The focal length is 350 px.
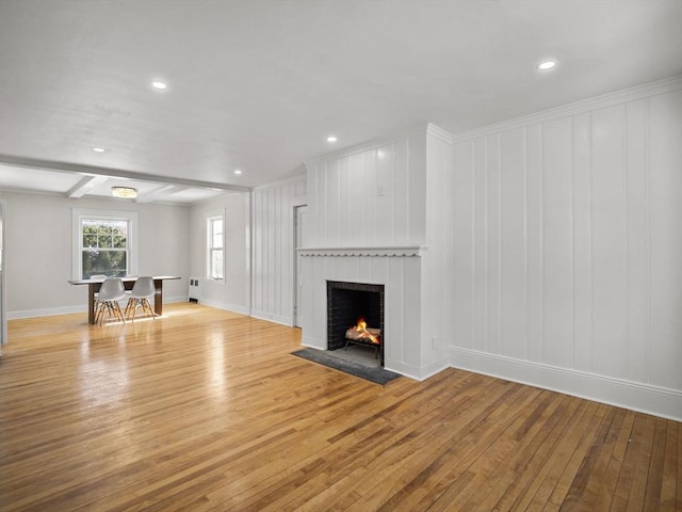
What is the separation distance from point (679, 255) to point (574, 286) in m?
0.74

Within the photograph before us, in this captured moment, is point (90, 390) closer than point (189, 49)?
No

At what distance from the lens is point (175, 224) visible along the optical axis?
31.0 ft

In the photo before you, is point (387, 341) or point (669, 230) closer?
point (669, 230)

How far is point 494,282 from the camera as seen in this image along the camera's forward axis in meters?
3.69

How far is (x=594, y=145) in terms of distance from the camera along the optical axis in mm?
3105

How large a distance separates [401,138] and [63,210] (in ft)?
25.6

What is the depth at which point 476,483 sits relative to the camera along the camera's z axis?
198 centimetres

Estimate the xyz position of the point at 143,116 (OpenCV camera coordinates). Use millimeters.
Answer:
(-1930, -1358, 3436)

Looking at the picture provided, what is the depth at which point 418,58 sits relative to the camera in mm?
2428

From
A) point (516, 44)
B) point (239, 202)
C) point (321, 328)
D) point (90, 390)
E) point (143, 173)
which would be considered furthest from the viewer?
point (239, 202)

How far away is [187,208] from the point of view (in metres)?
9.67

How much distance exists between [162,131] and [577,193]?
13.9 ft

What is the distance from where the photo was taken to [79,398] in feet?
10.4

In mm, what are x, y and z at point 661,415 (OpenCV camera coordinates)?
(2517, 1252, 2766)

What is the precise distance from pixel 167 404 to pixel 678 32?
4531mm

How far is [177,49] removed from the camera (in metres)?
2.31

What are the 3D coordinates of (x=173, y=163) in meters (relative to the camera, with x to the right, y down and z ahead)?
(-2.48, -1.36, 5.20)

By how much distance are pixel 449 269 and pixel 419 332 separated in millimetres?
849

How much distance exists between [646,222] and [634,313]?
0.75 meters

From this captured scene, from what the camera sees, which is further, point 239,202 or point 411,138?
point 239,202

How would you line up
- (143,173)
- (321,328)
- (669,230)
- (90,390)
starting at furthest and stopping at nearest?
(143,173) → (321,328) → (90,390) → (669,230)

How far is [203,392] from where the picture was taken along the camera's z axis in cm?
329
